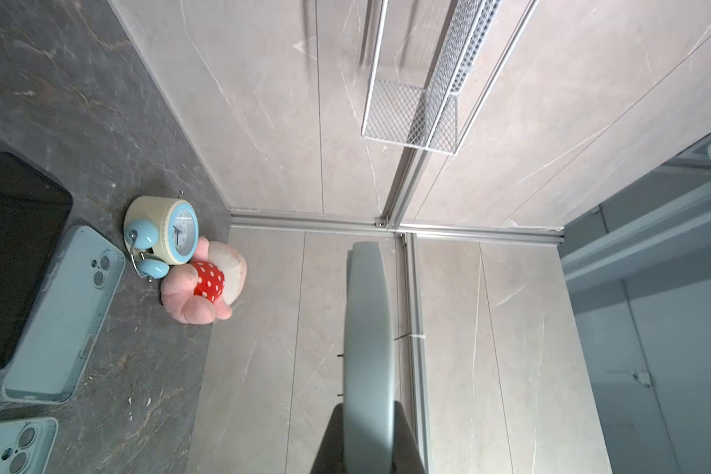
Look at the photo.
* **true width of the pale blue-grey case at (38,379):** 0.070 m
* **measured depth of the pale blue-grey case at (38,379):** 0.266 m
